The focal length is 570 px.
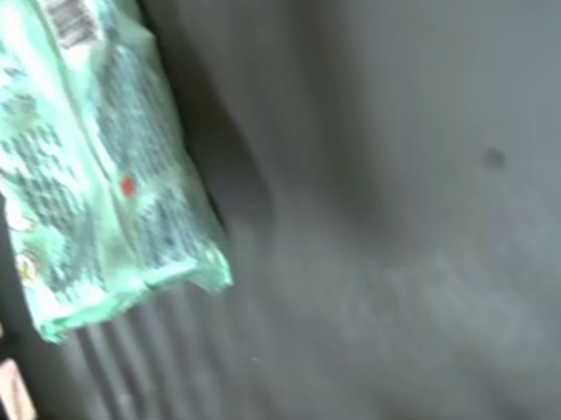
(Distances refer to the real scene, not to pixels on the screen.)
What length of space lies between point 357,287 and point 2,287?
0.426ft

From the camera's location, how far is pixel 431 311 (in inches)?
7.89

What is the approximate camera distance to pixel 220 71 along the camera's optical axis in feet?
0.629

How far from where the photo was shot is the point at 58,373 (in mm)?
216

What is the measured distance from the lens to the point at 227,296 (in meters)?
0.208

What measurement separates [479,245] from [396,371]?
0.053 m

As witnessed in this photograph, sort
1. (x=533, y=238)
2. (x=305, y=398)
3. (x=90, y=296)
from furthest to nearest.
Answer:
(x=305, y=398), (x=533, y=238), (x=90, y=296)

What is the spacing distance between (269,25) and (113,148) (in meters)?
0.064

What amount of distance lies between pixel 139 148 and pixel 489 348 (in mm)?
135

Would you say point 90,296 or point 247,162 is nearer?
point 90,296

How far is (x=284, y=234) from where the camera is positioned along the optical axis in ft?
0.659

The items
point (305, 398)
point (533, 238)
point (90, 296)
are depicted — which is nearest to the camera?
point (90, 296)

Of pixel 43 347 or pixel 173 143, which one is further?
pixel 43 347

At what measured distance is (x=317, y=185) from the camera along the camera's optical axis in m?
0.196

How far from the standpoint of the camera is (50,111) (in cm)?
17.8

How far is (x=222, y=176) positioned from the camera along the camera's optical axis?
0.652 feet

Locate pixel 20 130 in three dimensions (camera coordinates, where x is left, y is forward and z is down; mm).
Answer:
(83, 176, -25)

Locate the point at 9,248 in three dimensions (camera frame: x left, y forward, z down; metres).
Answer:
(0.100, 0.202, 0.014)

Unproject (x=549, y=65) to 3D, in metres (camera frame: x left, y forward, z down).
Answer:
(-0.080, 0.181, -0.043)

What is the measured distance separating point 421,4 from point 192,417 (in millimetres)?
168

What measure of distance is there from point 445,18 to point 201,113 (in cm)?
8.2

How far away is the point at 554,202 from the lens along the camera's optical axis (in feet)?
0.619
